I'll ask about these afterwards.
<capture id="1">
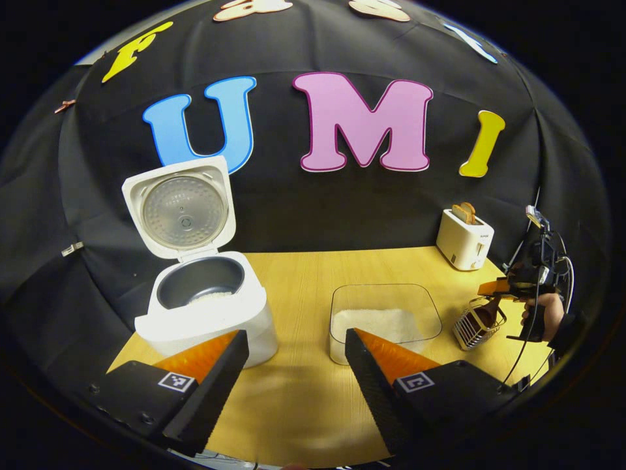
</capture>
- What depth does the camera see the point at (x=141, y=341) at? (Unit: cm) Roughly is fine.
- Approx. 33 cm.
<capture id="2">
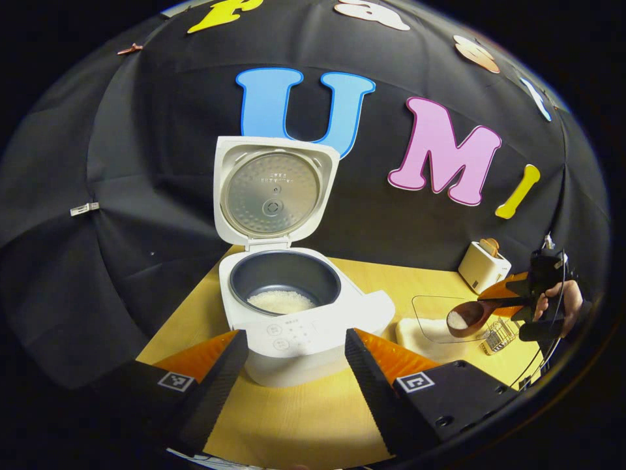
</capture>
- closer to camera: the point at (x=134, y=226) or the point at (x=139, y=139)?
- The point at (x=139, y=139).
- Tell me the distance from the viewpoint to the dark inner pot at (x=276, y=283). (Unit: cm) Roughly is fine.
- Approx. 48 cm.
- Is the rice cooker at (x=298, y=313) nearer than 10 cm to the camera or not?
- Nope.
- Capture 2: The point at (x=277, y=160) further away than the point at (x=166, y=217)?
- Nope.
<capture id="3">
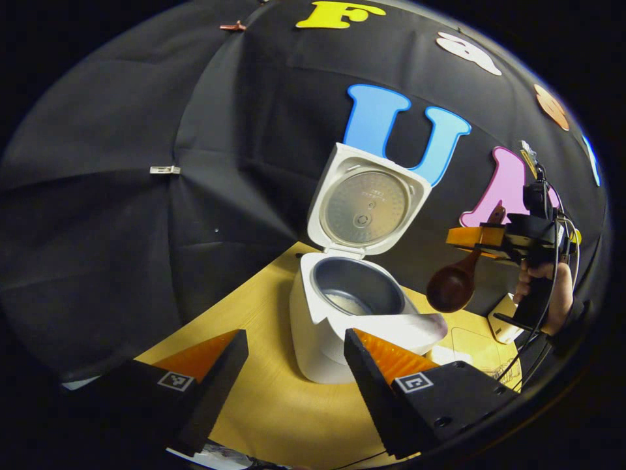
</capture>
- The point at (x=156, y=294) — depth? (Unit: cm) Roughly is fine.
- Approx. 56 cm.
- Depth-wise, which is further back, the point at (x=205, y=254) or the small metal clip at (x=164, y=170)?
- The point at (x=205, y=254).
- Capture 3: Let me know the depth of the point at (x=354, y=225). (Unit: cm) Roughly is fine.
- Approx. 46 cm.
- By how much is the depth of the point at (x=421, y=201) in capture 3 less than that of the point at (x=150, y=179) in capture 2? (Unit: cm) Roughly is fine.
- 8 cm.
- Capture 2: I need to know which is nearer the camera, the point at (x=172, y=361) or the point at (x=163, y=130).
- The point at (x=172, y=361).
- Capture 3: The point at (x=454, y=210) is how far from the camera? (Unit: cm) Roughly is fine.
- Approx. 50 cm.
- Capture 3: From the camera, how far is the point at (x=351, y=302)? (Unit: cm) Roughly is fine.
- Approx. 49 cm.
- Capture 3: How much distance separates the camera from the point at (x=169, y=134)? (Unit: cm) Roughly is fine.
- Approx. 44 cm.
